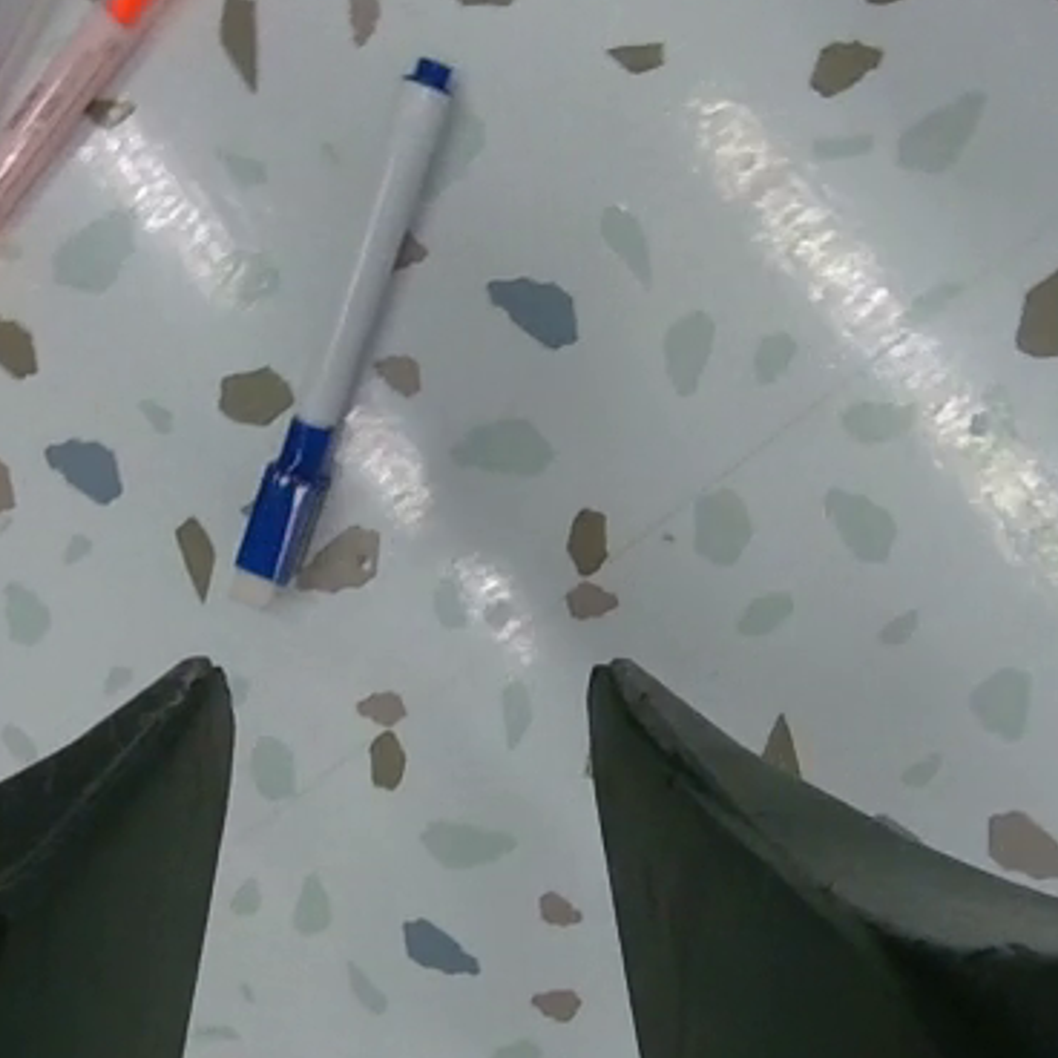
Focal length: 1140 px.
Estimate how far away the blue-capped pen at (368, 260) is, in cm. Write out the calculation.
True span ≈ 11.3 cm
Endpoints: (256, 597), (435, 63)
Apparent span = √((435 - 256)² + (597 - 63)²) = 563 px
Depth = focal length · true span / apparent span = 1140 · 11.3 / 563 = 22.9 cm
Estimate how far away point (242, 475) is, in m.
0.241
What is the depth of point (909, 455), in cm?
21.7
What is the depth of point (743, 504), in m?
0.225
